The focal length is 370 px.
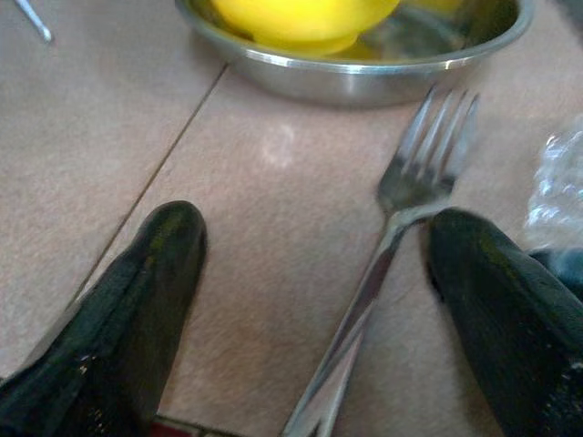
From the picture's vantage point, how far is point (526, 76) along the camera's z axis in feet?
0.576

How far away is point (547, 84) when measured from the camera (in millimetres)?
171

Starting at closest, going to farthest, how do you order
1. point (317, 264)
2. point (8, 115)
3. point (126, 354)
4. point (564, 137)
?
point (126, 354) → point (317, 264) → point (564, 137) → point (8, 115)

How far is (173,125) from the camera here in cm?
15.1

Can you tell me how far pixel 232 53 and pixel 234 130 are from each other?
29mm

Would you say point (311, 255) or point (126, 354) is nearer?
point (126, 354)

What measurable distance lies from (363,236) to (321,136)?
5.1cm

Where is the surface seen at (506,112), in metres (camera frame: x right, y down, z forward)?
(0.091, -0.045, 0.155)

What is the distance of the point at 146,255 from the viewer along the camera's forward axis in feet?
0.247

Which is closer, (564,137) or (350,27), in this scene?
(564,137)

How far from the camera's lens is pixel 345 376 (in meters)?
0.087

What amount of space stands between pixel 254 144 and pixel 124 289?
0.292ft

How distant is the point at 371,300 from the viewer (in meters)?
0.101

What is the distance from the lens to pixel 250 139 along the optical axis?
0.475ft

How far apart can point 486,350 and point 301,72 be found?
0.347 feet

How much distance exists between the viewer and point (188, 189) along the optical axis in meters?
0.128

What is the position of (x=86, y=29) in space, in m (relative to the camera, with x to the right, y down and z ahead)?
(-0.116, -0.105, 0.205)

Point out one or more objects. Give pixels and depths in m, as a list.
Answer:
- fork (392, 234): 0.114 m
